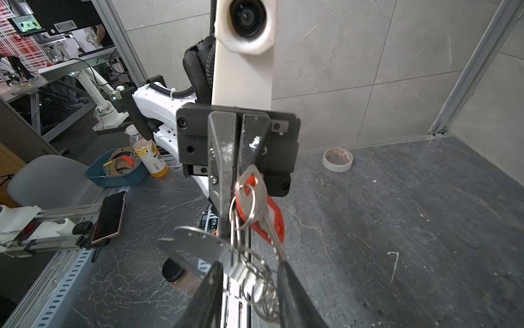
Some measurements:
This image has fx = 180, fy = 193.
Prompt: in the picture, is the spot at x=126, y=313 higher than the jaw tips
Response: no

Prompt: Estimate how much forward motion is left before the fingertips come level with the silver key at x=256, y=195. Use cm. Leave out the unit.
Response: 1.8

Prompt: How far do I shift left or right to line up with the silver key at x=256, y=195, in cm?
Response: 0.5 right

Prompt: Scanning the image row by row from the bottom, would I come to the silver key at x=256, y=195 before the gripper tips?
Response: no

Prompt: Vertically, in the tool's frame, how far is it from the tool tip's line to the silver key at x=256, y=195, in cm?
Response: 3.0 up

